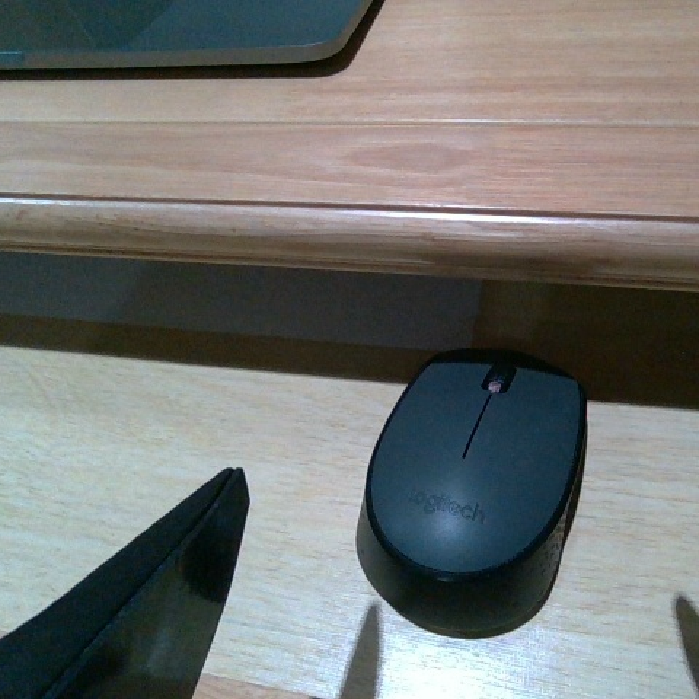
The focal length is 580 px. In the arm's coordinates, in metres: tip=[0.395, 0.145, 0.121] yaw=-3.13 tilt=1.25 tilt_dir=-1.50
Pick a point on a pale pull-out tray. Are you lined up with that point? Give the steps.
Pale pull-out tray: pixel (128, 466)
Where the gripper would land if lowered vertically: (490, 605)
Offset right in the picture ~ -0.127 m
Offset up in the picture ~ 0.057 m
Picture right, in the arm's axes = (cos(yaw), sin(yaw)) = (cos(-3.13), sin(-3.13)) = (-1.000, -0.012)
Picture up, in the arm's axes = (-sin(yaw), cos(yaw)) = (0.012, -1.000)
Move = offset right * picture right + offset up * picture up = -0.127 * (-1.000, -0.012) + 0.057 * (0.012, -1.000) = (0.128, -0.055) m
Goal = tip + move = (0.395, 0.145) + (0.128, -0.055) = (0.523, 0.090) m
Length of the move = sqrt(0.128**2 + (-0.055)**2) = 0.139 m
Lined up (within 0.02 m)? 0.139 >= 0.02, so no
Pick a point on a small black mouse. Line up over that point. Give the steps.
Small black mouse: pixel (478, 490)
Where the gripper would land if lowered vertically: (490, 605)
Offset right in the picture ~ -0.001 m
Offset up in the picture ~ 0.027 m
Picture right, in the arm's axes = (cos(yaw), sin(yaw)) = (cos(-3.13), sin(-3.13)) = (-1.000, -0.012)
Picture up, in the arm's axes = (-sin(yaw), cos(yaw)) = (0.012, -1.000)
Move = offset right * picture right + offset up * picture up = -0.001 * (-1.000, -0.012) + 0.027 * (0.012, -1.000) = (0.001, -0.027) m
Goal = tip + move = (0.395, 0.145) + (0.001, -0.027) = (0.396, 0.118) m
Length of the move = sqrt(0.001**2 + (-0.027)**2) = 0.027 m
Lined up to begin with (within 0.02 m)? 0.027 >= 0.02, so no
